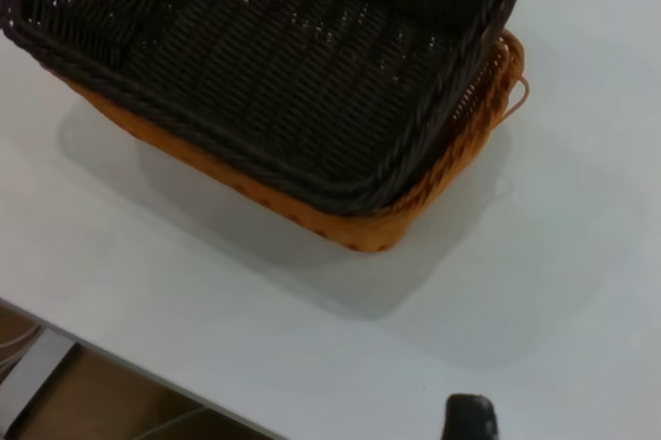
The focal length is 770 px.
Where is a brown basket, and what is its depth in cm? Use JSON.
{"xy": [312, 55], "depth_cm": 55.6}
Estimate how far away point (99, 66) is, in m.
0.47
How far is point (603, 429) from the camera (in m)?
0.49
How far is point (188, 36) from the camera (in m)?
0.57
